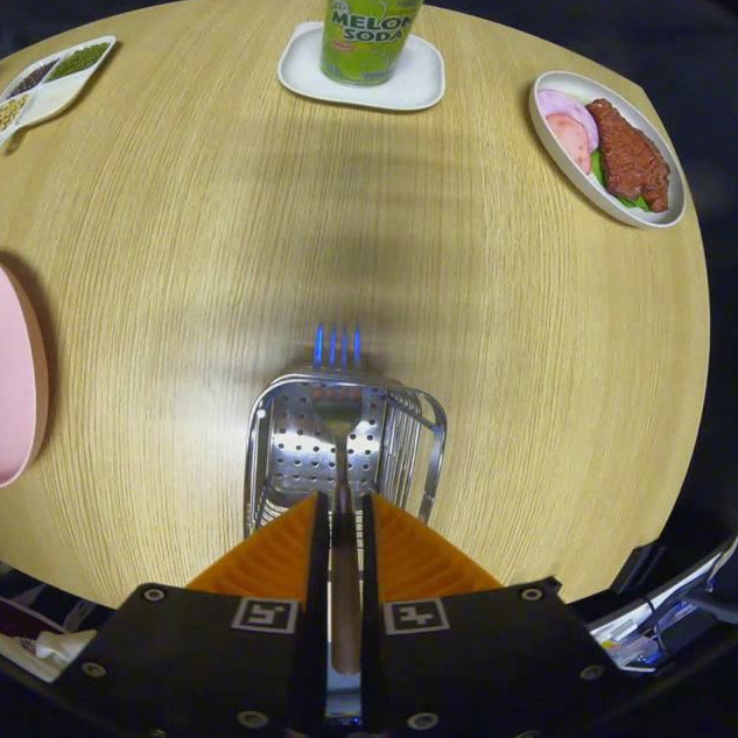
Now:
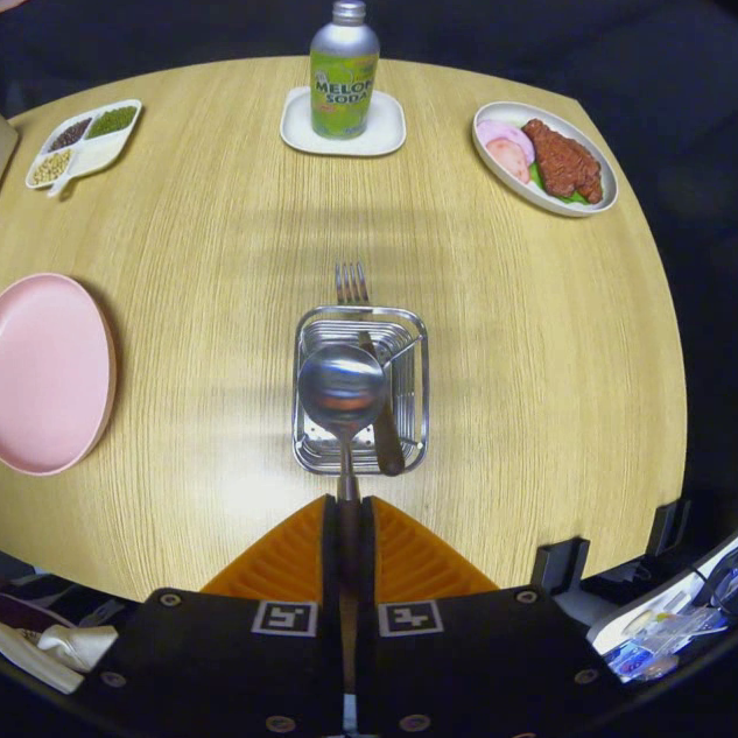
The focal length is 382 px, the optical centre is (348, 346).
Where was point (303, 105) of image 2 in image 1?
[313, 42]
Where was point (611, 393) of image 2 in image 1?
[625, 440]
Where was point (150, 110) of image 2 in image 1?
[126, 46]
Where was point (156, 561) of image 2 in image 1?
[111, 572]
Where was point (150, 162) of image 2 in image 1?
[110, 106]
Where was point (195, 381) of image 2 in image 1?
[139, 397]
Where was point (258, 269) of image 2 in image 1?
[225, 251]
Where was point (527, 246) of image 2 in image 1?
[574, 254]
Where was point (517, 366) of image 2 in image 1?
[533, 407]
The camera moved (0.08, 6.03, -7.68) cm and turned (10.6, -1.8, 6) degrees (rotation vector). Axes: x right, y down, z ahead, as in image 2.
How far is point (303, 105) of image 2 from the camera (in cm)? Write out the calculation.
Same point in image 1: (313, 42)
Lens distortion: too large to triangulate
Depth: about 36.3 cm
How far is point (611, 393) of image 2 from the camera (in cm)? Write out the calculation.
Same point in image 1: (625, 440)
Lens distortion: too large to triangulate
Depth: about 30.8 cm
